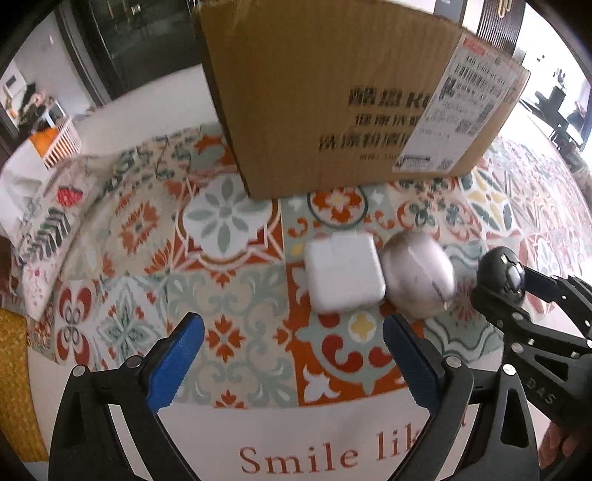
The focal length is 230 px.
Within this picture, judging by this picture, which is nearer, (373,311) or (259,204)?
(373,311)

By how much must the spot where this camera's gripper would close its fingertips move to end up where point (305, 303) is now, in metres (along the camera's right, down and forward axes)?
(0.008, 0.000, 0.018)

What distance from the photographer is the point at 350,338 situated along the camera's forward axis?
5.41 inches

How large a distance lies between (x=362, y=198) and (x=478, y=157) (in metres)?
0.136

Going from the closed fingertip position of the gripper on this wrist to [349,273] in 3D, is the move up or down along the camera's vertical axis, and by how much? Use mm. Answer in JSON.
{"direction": "up", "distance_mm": 23}

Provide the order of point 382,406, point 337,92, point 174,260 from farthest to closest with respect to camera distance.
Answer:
point 174,260 > point 382,406 > point 337,92

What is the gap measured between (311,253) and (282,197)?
6.5 centimetres

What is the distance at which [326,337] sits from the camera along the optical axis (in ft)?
0.455

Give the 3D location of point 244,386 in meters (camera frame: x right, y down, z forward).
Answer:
(-0.032, 0.088, 0.128)

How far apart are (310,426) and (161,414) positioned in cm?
11.1

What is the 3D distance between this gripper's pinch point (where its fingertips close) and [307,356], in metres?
0.034

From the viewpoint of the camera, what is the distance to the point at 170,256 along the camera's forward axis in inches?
6.54

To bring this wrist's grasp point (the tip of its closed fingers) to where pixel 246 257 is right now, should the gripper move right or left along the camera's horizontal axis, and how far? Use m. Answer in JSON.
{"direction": "left", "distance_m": 0.034}

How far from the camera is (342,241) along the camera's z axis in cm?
13.3

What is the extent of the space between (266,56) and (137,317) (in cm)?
19.4

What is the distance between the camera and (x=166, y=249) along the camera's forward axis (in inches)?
6.63

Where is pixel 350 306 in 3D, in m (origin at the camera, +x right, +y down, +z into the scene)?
(0.032, 0.031, 0.124)

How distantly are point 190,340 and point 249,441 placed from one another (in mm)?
88

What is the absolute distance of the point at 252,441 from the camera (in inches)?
4.37

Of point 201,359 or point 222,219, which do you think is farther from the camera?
point 222,219

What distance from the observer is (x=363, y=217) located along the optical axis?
172 millimetres

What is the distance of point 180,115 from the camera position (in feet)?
0.835

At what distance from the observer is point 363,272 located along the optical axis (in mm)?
126

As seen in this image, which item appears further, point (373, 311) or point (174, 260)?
point (174, 260)

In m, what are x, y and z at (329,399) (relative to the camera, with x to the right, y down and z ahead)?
(0.023, 0.094, 0.122)

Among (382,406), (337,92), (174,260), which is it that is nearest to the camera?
(337,92)

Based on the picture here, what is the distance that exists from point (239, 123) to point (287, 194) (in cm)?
7.7
